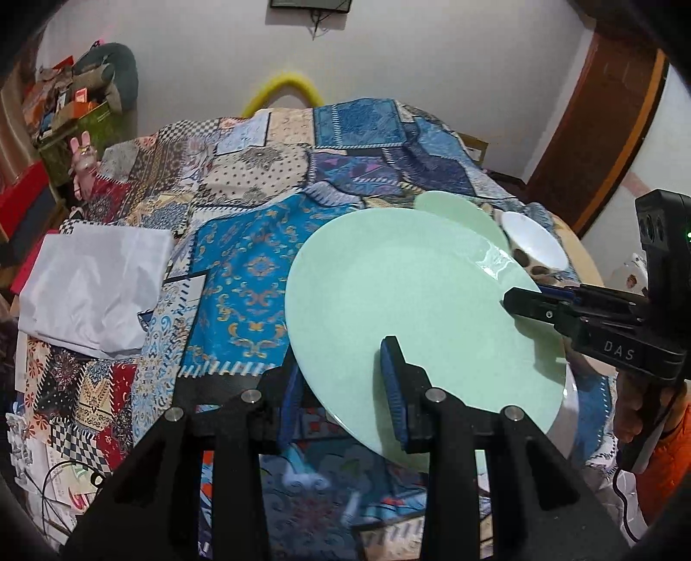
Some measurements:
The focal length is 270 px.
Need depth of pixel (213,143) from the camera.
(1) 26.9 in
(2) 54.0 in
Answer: 1
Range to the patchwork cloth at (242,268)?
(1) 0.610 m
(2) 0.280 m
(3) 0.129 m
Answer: 2
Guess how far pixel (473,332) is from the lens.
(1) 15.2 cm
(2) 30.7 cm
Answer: 1
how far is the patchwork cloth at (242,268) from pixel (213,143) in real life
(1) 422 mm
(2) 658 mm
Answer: 2
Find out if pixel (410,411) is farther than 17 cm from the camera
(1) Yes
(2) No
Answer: 2
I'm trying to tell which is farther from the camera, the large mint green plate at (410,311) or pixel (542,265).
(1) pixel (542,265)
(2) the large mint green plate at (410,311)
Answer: 1
